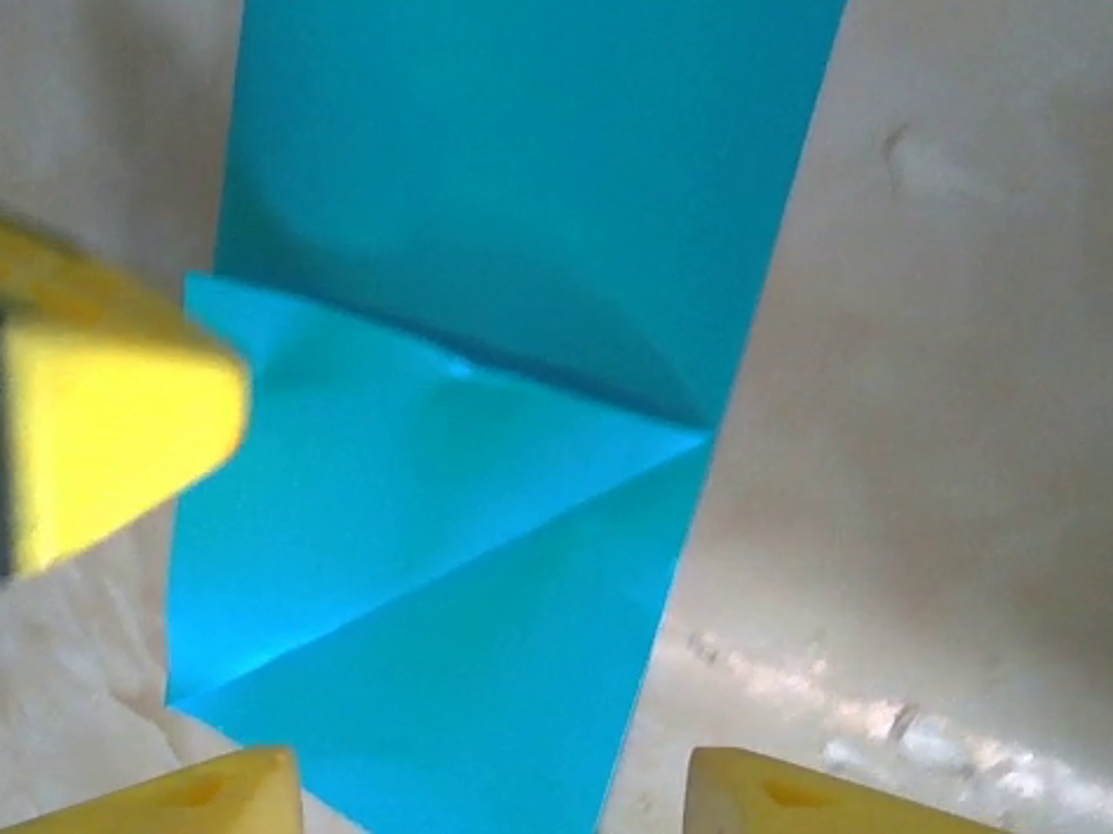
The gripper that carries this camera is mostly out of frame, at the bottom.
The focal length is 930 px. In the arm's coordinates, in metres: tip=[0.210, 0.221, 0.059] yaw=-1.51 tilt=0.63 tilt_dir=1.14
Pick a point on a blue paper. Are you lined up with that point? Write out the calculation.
Blue paper: at (527, 92)
Where the gripper would land if lowered vertically: (680, 635)
Offset right in the image ≈ -0.025 m
Offset up in the image ≈ 0.079 m
Image right, in the arm's axes = (cos(yaw), sin(yaw)) = (cos(-1.51), sin(-1.51)) = (0.061, -0.998)
Image up, in the arm's axes = (-sin(yaw), cos(yaw)) = (0.998, 0.061)
Move = offset right * image right + offset up * image up = -0.025 * (0.061, -0.998) + 0.079 * (0.998, 0.061) = (0.077, 0.030) m
Goal = tip + move = (0.210, 0.221) + (0.077, 0.030) = (0.287, 0.251) m
Distance to move = sqrt(0.077^2 + 0.030^2) = 0.083 m
Lined up (within 0.02 m)? 0.083 >= 0.02, so no
